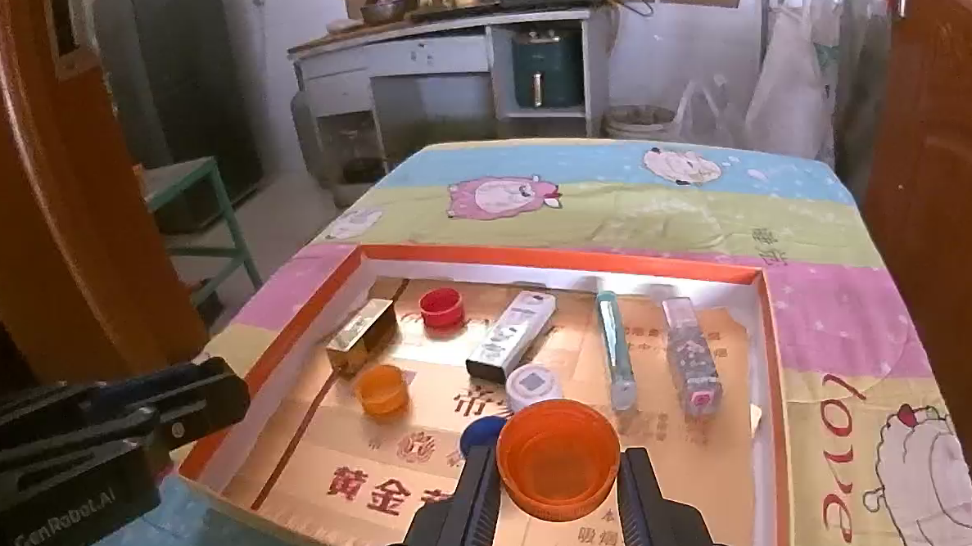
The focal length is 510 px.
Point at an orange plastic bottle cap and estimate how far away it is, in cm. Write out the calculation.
Position in the image: (560, 451)
Opposite edges: (558, 399), (558, 521)
Size in the image = 521 - 399 = 122 px
Physical size ≈ 3.1 cm
Depth = focal length * physical size / size in the image = 510 * 3.1 / 122 = 13.0 cm
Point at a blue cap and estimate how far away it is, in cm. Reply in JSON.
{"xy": [473, 429], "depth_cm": 24.8}
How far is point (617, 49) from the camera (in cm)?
180.4
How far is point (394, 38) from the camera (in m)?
1.508
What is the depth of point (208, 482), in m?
0.227
